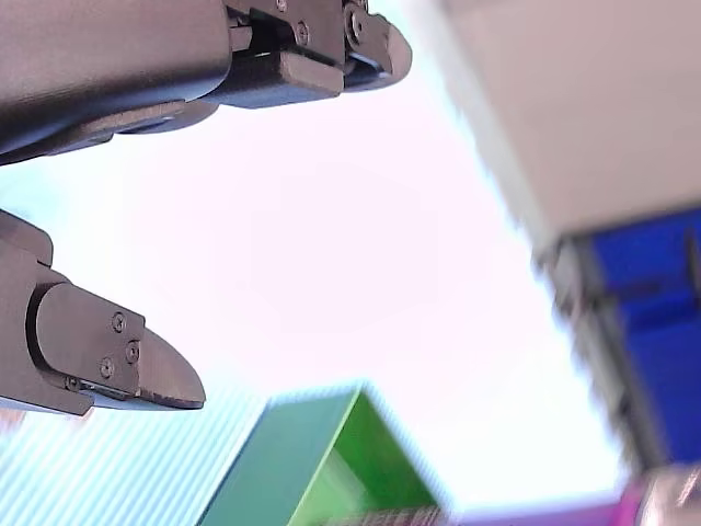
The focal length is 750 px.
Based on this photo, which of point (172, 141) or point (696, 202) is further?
point (696, 202)

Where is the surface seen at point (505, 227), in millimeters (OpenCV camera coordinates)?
(164, -58, 569)

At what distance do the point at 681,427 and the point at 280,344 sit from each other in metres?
3.10

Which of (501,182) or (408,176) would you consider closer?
(408,176)

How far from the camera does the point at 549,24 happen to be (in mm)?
2126

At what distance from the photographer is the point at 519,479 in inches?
19.38

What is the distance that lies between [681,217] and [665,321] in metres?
0.52

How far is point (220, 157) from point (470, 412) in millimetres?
232

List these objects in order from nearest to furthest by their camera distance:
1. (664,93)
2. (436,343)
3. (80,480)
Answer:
(80,480)
(436,343)
(664,93)

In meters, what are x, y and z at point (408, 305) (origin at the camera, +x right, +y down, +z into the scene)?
(0.061, 0.003, 0.415)

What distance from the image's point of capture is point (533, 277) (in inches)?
23.43

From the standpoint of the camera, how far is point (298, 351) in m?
0.33

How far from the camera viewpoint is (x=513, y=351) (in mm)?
523

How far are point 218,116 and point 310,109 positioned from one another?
83mm

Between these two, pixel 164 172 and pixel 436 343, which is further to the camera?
pixel 436 343

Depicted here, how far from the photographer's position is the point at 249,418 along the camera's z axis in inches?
11.41

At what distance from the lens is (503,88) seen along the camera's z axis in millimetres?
2337

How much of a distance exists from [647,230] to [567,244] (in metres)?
0.33

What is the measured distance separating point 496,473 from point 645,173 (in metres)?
2.14

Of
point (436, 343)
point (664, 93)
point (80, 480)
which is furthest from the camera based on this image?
point (664, 93)

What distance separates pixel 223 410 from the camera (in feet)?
0.92

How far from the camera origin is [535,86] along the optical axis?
2277 mm

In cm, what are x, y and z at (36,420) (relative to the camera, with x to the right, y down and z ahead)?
(-8.1, 3.7, 21.4)
